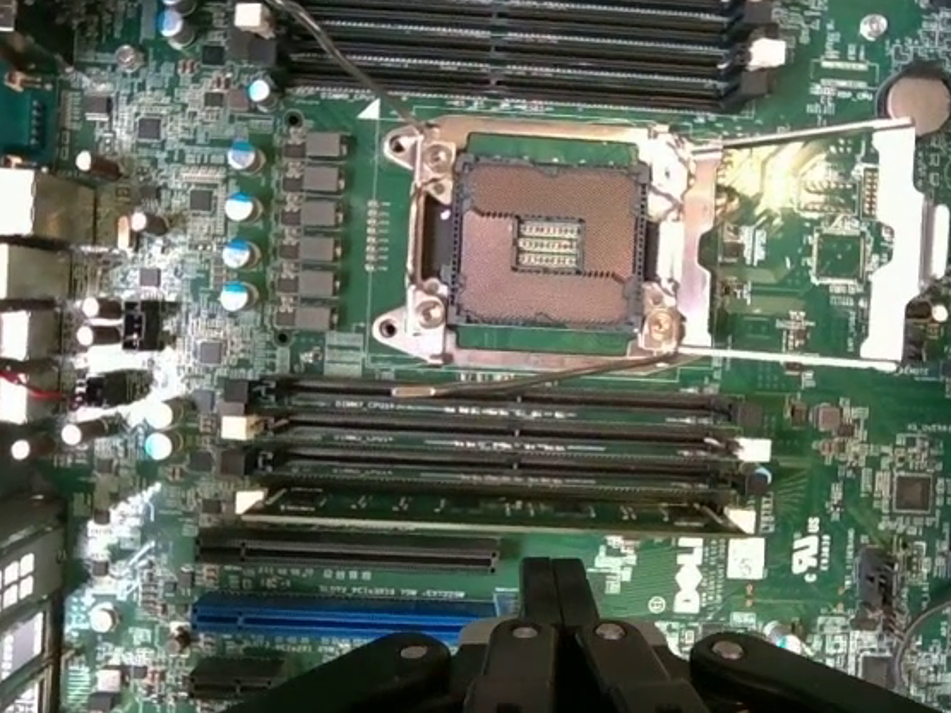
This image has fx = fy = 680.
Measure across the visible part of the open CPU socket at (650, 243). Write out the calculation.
Real size ≈ 13.9 cm
Edge pixels: (409, 243), (948, 245)
Size in the image = √((948 − 409)² + (245 − 243)²) = 539 px
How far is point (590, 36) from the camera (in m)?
0.206
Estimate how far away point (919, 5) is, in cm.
21.0
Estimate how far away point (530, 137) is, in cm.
20.7
